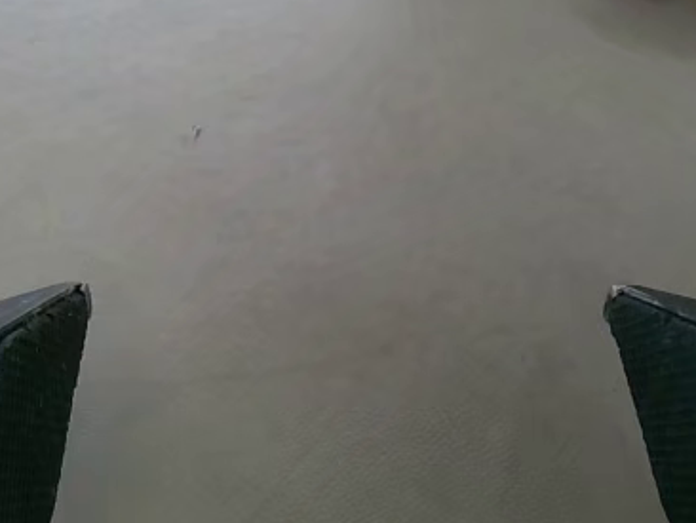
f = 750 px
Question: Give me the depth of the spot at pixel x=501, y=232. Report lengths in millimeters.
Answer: about 134 mm

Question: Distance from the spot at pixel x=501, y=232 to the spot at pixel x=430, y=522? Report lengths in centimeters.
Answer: about 5.4 cm

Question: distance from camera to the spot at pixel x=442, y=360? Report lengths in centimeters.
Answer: about 11.6 cm

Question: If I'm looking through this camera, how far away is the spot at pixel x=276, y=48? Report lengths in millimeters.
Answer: about 164 mm

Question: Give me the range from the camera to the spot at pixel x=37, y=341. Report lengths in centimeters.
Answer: about 7.9 cm

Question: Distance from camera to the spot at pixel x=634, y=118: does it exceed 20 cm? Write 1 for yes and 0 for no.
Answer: 0

